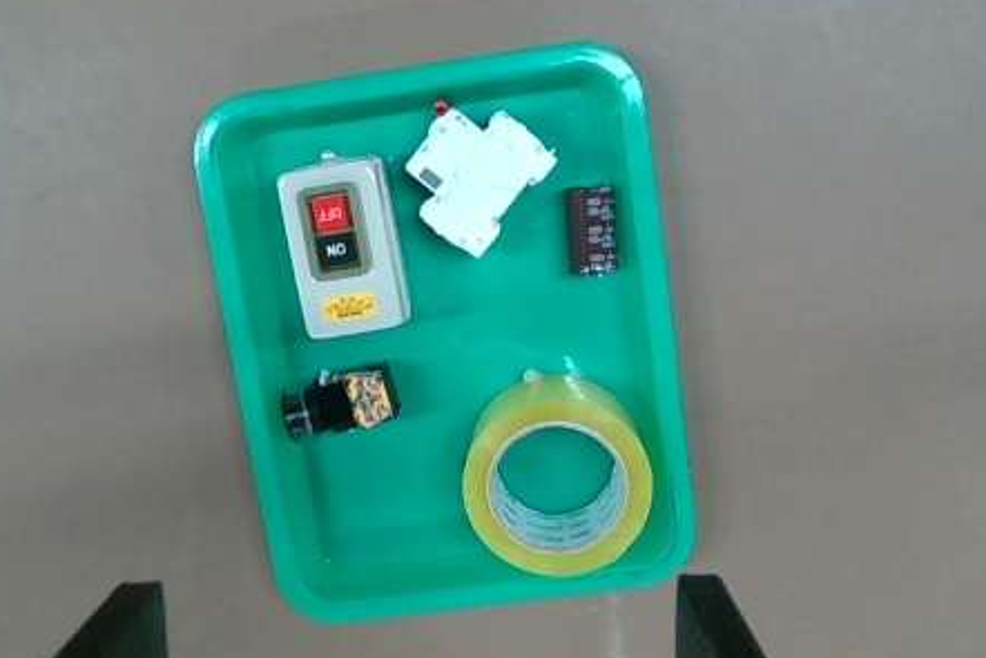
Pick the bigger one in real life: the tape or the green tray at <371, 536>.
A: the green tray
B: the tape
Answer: A
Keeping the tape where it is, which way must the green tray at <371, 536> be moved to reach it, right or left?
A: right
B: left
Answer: A
